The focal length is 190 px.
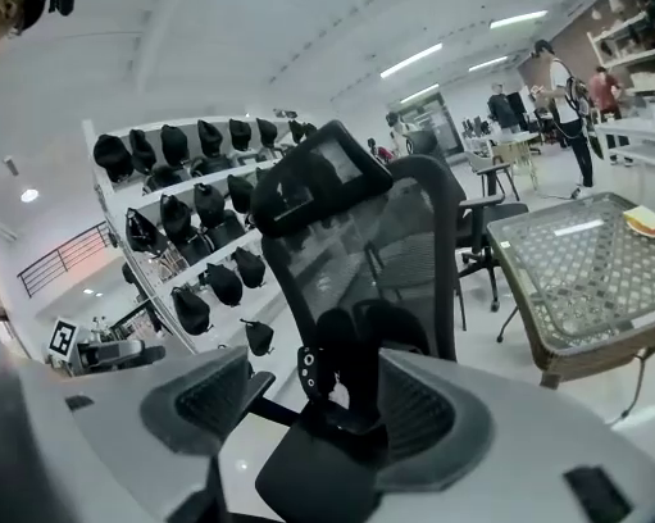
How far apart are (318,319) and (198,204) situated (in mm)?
880

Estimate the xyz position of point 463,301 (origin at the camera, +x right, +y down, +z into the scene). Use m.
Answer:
(0.969, 0.288, 1.234)

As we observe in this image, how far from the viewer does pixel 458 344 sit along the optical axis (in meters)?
1.002

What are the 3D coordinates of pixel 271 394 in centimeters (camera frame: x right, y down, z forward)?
(-35.7, 88.1, 110.6)

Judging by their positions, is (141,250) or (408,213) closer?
(408,213)

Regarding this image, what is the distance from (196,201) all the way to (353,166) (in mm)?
944

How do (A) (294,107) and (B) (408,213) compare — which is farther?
(A) (294,107)

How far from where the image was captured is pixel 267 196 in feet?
1.493

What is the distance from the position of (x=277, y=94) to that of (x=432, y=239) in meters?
3.681

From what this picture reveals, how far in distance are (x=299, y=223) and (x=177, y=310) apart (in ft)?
2.382

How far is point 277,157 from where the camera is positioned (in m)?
1.634

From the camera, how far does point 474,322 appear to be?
1055 mm

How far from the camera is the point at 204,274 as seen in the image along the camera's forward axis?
2.956 ft

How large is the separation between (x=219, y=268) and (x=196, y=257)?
255mm

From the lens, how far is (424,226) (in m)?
0.343

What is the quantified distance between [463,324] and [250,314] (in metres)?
1.307

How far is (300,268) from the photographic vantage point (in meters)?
0.554

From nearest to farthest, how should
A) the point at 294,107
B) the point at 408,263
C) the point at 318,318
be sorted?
1. the point at 408,263
2. the point at 318,318
3. the point at 294,107

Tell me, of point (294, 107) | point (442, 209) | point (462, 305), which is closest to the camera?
point (442, 209)

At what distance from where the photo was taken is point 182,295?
2.403ft

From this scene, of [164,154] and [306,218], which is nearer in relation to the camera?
[306,218]

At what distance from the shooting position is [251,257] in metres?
1.058

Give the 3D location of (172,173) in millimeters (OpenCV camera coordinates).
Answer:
(-954, -547, 921)
